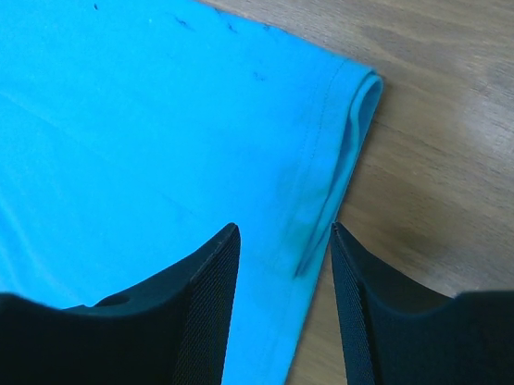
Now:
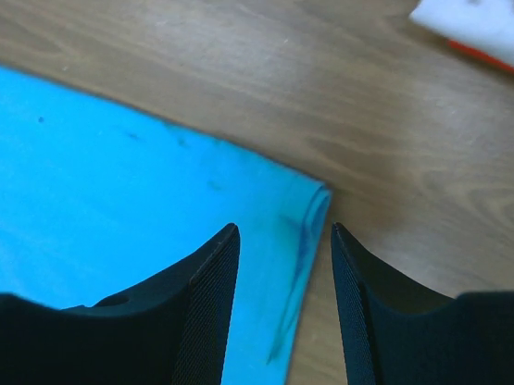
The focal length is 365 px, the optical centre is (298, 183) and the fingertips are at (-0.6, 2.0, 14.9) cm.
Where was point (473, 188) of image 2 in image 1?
out of view
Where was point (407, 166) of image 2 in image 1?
[469, 57]
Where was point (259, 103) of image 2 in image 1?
out of view
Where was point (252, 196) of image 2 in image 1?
[296, 88]
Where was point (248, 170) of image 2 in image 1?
[295, 58]
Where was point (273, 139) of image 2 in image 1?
[325, 27]
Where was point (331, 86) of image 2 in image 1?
out of view
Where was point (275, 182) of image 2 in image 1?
[321, 70]
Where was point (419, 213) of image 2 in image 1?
[480, 112]
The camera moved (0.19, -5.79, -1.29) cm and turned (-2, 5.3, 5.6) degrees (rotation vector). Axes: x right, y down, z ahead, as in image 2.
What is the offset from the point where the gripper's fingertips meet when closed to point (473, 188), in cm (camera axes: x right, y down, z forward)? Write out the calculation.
Match in image 1: out of view, so can't triangulate
Depth by eye ≈ 16.8 cm
Right of the camera = (x − centre x) × depth / focal length = (473 − 298) × 16.8 / 365 = 8.1 cm
Down from the camera = (y − centre y) × depth / focal length = (188 − 183) × 16.8 / 365 = 0.2 cm
Offset = (right, down, depth) − fingertips = (8.1, 0.2, 16.8) − (-0.6, 2.0, 14.9) = (8.7, -1.8, 1.9) cm
Would the fingertips close on that exact spot? no
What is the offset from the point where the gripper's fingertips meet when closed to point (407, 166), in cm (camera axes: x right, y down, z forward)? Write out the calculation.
Match in image 1: (469, 57)
Lens distortion: small
With the camera's turn undone = (469, 57) rotated by (2, -5.3, -5.6) degrees = (418, 33)
Parallax in y = 33 − 166 = -133 px
Pixels from centre = 33 − 183 = -150 px
Depth = (focal length × move down − pixels from centre × move ahead) / parallax = (365 × (-5.79) − (-150) × (-1.29)) / (-133) = (-2113.35 − 193.5) / (-133) = -2306.85 / (-133) = 17.3 cm
Right of the camera = (x − centre x) × depth / focal length = (407 − 298) × 17.3 / 365 = 5.2 cm
Down from the camera = (y − centre y) × depth / focal length = (166 − 183) × 17.3 / 365 = -0.8 cm
Offset = (right, down, depth) − fingertips = (5.2, -0.8, 17.3) − (-0.6, 2.0, 14.9) = (5.8, -2.8, 2.4) cm
Would the fingertips close on that exact spot? no
